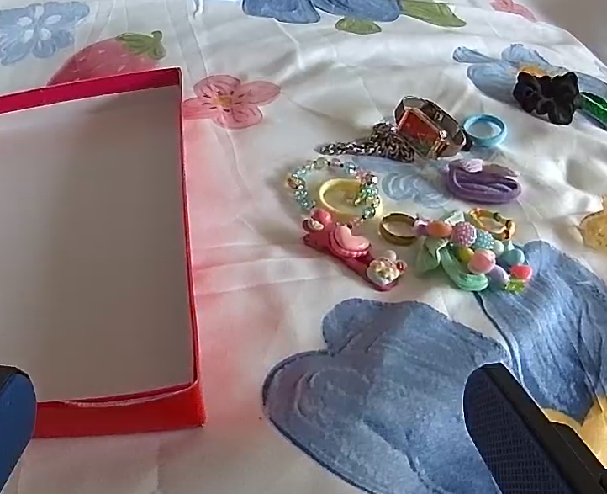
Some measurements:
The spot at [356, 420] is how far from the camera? 181 millimeters
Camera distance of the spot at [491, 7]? 618 millimeters
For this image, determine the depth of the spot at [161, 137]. 348 millimeters
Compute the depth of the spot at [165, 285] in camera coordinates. 246 millimeters
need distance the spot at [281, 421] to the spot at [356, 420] 28 millimeters
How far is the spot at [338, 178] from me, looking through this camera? 327 millimeters
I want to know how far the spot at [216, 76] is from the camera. 416 millimeters
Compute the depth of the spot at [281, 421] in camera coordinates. 184 millimeters
